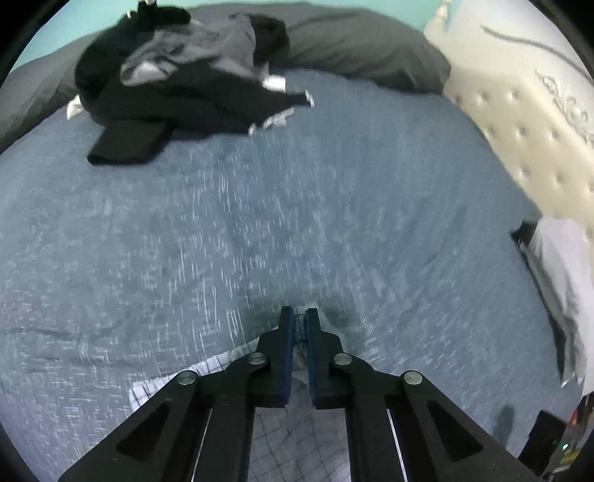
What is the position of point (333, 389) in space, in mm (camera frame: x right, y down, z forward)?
(12, 45, 64)

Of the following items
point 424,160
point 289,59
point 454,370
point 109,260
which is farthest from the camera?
point 289,59

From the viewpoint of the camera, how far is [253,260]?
20.0 cm

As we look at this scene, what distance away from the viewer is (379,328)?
0.624ft

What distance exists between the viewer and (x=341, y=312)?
0.630 ft

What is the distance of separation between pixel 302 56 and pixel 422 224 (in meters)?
0.514

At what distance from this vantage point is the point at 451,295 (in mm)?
226

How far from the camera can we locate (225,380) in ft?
0.206

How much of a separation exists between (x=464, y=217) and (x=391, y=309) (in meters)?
0.249

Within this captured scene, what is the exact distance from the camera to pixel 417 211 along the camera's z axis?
0.926 ft

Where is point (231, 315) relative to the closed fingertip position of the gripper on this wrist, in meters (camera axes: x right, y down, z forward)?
(-0.052, 0.015, 0.039)

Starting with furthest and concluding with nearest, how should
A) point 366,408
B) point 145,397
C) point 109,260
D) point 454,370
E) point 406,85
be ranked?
1. point 406,85
2. point 454,370
3. point 109,260
4. point 145,397
5. point 366,408

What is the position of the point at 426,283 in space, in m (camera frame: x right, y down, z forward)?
(0.143, 0.035, 0.226)

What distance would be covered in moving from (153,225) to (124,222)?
37 mm

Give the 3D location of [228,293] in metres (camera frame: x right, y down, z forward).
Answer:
(-0.056, 0.034, 0.178)

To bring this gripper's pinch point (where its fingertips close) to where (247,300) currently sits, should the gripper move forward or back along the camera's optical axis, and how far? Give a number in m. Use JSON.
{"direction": "forward", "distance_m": 0.049}

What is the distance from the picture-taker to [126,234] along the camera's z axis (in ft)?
0.591

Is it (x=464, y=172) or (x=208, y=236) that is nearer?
(x=208, y=236)

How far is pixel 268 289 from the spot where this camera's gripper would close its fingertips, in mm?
63

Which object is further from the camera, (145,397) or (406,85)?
(406,85)

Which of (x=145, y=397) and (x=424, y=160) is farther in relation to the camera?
(x=424, y=160)

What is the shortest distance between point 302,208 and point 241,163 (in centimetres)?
9.7

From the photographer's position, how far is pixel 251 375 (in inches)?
2.65

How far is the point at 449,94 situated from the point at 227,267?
103.5 centimetres

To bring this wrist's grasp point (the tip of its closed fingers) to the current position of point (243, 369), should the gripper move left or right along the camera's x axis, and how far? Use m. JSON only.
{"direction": "left", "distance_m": 0.018}

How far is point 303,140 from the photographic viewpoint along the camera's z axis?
30.6 centimetres

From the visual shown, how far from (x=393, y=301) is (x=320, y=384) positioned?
164 mm
